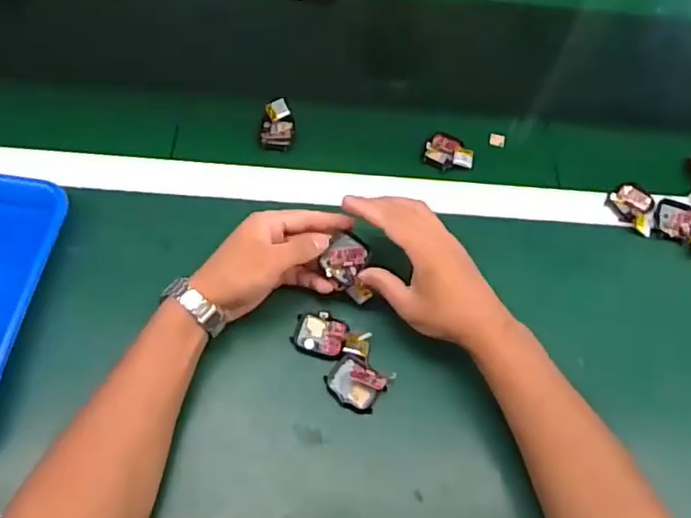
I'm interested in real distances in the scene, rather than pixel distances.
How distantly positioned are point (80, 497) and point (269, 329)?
7.49 inches

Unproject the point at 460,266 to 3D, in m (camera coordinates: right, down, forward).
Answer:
(0.092, 0.006, 0.472)

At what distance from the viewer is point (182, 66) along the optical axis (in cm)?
80.1

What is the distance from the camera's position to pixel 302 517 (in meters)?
0.451

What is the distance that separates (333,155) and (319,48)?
0.275 m

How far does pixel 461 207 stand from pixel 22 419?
0.457m

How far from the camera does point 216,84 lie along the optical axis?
2.678 feet

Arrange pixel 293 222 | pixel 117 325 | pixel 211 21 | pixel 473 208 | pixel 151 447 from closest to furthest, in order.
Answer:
pixel 151 447 → pixel 293 222 → pixel 117 325 → pixel 473 208 → pixel 211 21

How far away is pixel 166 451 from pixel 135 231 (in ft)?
0.704

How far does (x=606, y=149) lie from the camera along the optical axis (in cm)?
64.1

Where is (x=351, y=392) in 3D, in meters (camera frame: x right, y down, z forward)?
(0.005, 0.111, 0.492)

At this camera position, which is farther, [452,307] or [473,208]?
[473,208]

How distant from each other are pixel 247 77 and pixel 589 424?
2.050ft

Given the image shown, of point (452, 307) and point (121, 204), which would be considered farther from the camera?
point (121, 204)

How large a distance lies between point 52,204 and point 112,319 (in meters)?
0.117

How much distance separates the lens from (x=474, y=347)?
0.460 metres

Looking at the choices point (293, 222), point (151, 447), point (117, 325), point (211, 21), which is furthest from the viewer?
point (211, 21)

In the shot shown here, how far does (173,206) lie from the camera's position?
569 mm

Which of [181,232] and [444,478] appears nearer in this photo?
[444,478]

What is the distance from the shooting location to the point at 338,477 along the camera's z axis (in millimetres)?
465

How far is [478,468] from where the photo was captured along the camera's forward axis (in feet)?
1.553

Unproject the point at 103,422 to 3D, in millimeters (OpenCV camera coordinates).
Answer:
(-172, 116, 418)

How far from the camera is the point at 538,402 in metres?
0.443
